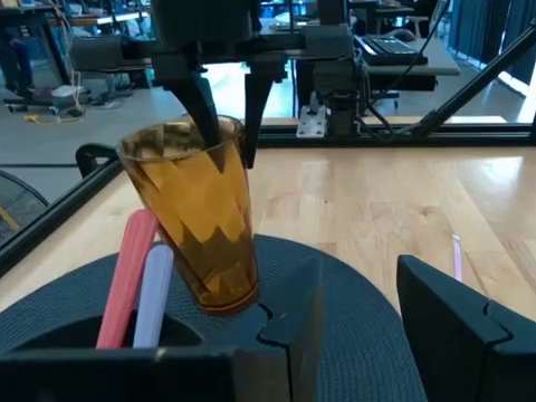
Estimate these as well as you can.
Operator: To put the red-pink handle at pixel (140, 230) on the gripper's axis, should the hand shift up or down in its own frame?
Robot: Down
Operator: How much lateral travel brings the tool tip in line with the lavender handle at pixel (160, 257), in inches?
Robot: Left by 4.5in
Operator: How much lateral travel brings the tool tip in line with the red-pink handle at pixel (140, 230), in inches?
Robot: Left by 5.2in
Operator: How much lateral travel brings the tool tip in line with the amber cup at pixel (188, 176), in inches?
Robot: Left by 4.0in
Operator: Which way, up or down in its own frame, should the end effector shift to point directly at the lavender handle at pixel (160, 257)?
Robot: Down
